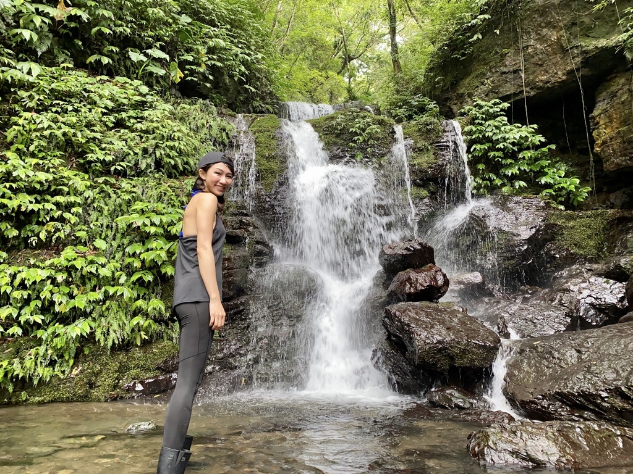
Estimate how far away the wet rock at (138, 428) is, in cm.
332.8
